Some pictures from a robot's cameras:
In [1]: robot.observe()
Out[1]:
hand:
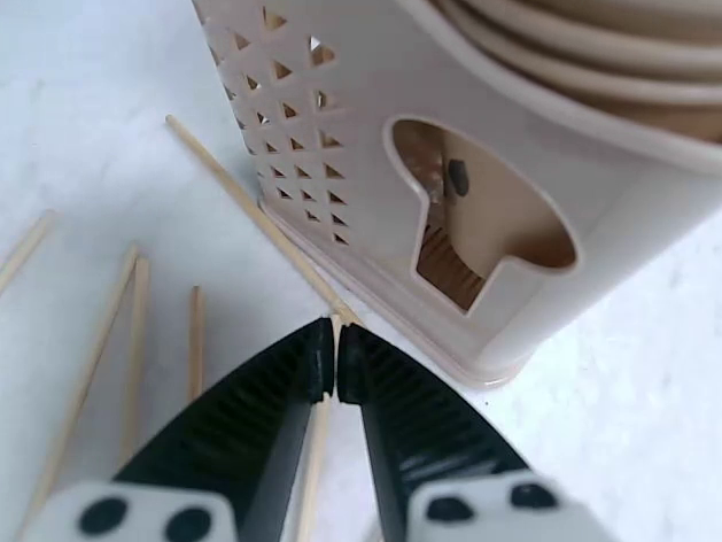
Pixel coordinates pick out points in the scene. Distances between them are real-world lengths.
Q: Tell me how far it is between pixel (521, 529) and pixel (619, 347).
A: approximately 6.7 inches
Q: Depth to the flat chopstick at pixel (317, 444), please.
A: approximately 8.0 inches
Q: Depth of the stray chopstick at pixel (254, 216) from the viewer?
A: approximately 9.5 inches
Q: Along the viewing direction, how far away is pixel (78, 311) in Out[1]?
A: approximately 8.9 inches
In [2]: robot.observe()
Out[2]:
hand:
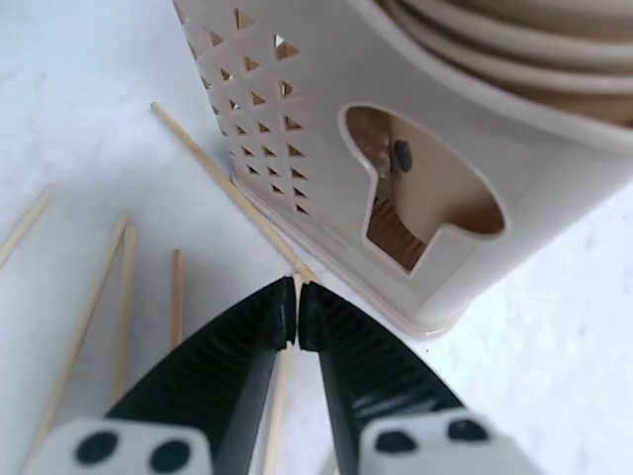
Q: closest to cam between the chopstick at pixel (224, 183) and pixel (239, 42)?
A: pixel (239, 42)
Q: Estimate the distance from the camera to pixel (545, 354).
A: approximately 8.2 inches
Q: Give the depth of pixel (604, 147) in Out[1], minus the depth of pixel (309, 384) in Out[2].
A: -4.9 inches
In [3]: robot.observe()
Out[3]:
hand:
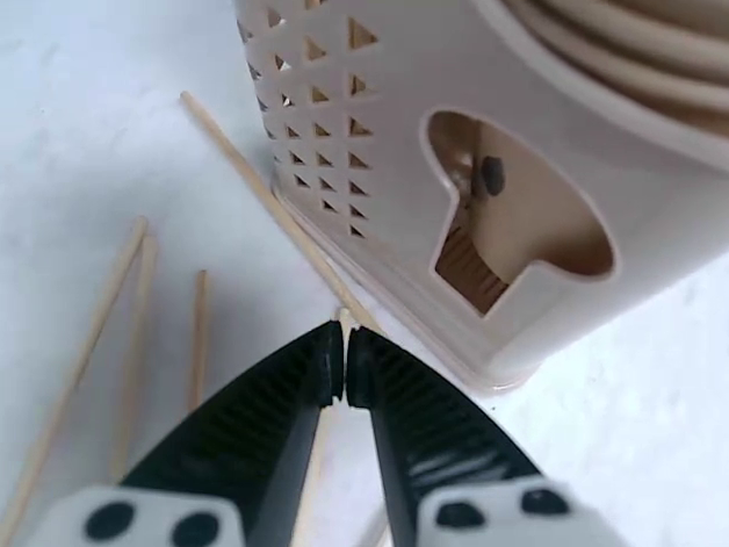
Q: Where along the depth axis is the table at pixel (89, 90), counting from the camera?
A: approximately 10.5 inches
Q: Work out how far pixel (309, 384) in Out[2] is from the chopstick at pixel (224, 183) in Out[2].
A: approximately 4.5 inches
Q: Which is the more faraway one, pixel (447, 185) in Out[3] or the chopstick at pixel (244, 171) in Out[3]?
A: the chopstick at pixel (244, 171) in Out[3]
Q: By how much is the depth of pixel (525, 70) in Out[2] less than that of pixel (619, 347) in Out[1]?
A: 5.7 inches
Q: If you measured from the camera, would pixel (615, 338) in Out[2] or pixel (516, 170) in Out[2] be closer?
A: pixel (516, 170) in Out[2]
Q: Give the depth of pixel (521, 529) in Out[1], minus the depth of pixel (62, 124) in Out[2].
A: -7.6 inches
